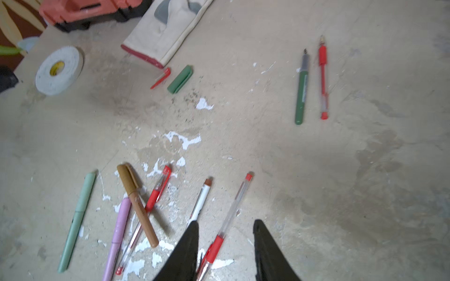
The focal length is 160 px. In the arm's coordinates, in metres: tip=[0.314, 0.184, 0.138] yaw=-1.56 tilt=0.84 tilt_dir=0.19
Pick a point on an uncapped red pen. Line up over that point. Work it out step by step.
Uncapped red pen: at (323, 83)
Going straight down, the gripper lands at: (243, 215)
Error right in the image ≈ 0.126 m
Error up in the image ≈ 0.172 m
Image right, in the arm's axes = (cos(yaw), sin(yaw)) = (cos(-1.56), sin(-1.56)) = (0.011, -1.000)
Image up, in the arm's axes = (-sin(yaw), cos(yaw)) = (1.000, 0.011)
Move = error right × image right + error up × image up = 0.126 × (0.011, -1.000) + 0.172 × (1.000, 0.011) = (0.173, -0.124) m
New position = tip + move = (0.314, 0.184) + (0.173, -0.124) = (0.487, 0.060) m
Distance to move = √(0.173² + (-0.124)²) = 0.213 m
Lined up before moving (within 0.02 m)? 0.213 ≥ 0.02, so no
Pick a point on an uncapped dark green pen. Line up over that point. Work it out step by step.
Uncapped dark green pen: at (301, 95)
Going straight down, the gripper lands at: (243, 215)
Error right in the image ≈ 0.092 m
Error up in the image ≈ 0.154 m
Image right, in the arm's axes = (cos(yaw), sin(yaw)) = (cos(-1.56), sin(-1.56)) = (0.011, -1.000)
Image up, in the arm's axes = (-sin(yaw), cos(yaw)) = (1.000, 0.011)
Move = error right × image right + error up × image up = 0.092 × (0.011, -1.000) + 0.154 × (1.000, 0.011) = (0.155, -0.090) m
New position = tip + move = (0.314, 0.184) + (0.155, -0.090) = (0.469, 0.094) m
Distance to move = √(0.155² + (-0.090)²) = 0.179 m
Lined up before moving (within 0.02 m)? 0.179 ≥ 0.02, so no
